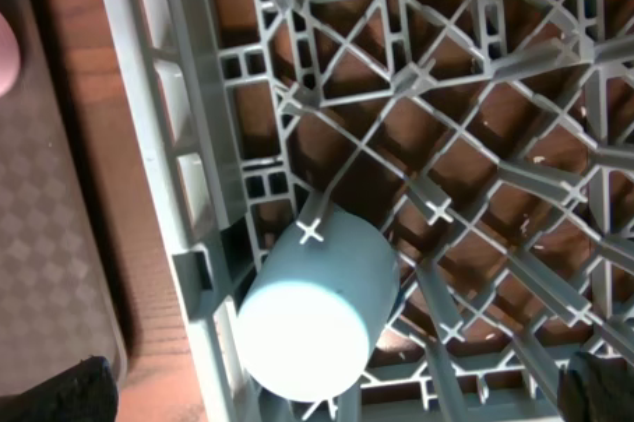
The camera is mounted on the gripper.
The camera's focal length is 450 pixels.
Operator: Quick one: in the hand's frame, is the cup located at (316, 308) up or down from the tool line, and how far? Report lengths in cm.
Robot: Down by 3.1 cm.
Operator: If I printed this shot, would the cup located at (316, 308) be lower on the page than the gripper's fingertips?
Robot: No.
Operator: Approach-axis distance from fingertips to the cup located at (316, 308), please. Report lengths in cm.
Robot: Approx. 7.7 cm.
